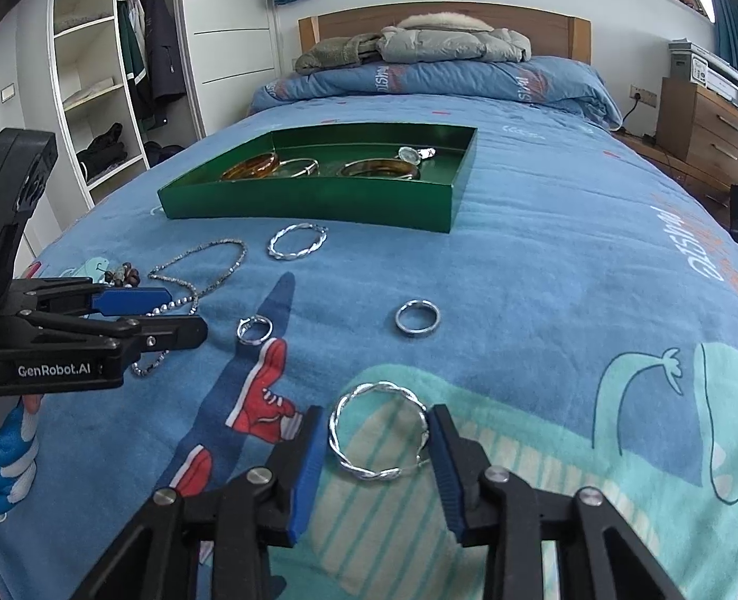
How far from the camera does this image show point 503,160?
34.0 centimetres

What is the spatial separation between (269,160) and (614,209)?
0.354 meters

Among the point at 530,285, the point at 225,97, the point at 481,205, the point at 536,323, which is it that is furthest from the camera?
the point at 225,97

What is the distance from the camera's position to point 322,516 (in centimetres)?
9.2

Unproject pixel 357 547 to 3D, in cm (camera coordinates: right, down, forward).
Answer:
(-0.4, 7.9, 8.3)

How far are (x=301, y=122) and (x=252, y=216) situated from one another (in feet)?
1.722

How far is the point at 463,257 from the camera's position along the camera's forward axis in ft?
0.598

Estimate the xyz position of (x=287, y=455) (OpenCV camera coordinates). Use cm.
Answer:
(-2.4, 4.4, 8.3)

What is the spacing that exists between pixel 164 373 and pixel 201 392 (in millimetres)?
31

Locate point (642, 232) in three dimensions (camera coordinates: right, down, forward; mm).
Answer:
(235, -66, 203)

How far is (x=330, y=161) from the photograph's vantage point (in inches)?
13.91

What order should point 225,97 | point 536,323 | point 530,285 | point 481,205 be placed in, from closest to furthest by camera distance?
point 536,323 < point 530,285 < point 481,205 < point 225,97

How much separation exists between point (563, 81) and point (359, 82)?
79.7cm

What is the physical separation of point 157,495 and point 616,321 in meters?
0.202

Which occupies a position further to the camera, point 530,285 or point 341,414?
point 530,285

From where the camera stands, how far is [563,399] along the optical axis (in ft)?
0.354

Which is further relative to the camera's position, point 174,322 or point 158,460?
point 174,322

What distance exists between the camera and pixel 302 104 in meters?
1.091

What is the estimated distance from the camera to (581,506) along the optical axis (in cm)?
5.4

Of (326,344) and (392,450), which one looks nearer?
(392,450)

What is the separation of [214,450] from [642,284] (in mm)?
251

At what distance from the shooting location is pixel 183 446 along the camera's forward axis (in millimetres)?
113

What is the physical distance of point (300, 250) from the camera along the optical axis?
0.203m
